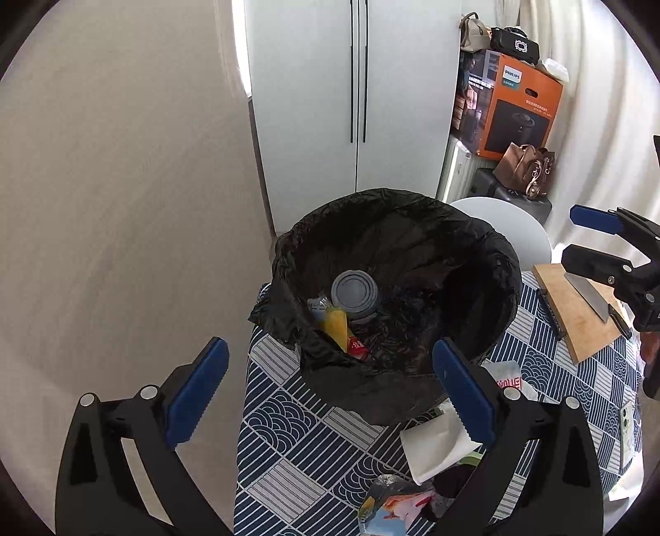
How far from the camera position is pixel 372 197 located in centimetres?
31.1

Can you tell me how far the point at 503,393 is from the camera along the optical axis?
2.45 inches

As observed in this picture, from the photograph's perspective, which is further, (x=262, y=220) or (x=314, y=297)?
(x=262, y=220)

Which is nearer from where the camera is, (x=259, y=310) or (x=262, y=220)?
(x=259, y=310)

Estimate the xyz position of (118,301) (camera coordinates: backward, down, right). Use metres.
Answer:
(-0.289, 0.051, -0.325)

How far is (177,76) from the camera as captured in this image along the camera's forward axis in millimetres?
379

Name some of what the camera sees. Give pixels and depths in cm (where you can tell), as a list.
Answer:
- grey bottle (354, 295): 31.4 cm
- red packet (357, 347): 31.5 cm
- wooden cutting board (578, 313)
- orange box (515, 107): 71.1 cm
- white round stool (503, 222): 51.8 cm
- black bag (474, 247): 25.9 cm

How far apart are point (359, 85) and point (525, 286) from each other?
1.047m

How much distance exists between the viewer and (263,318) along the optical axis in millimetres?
267

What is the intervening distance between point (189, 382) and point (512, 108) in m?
1.285

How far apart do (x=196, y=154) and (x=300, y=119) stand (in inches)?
27.09

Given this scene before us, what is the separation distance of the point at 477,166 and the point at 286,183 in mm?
1004

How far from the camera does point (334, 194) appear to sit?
1.388m

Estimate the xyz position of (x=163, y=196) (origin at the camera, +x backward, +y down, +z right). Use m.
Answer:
(-0.420, -0.145, -0.335)

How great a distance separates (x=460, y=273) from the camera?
294 millimetres

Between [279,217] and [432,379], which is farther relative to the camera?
[279,217]

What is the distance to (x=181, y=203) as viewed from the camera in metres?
0.494

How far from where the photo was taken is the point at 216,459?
0.491 m
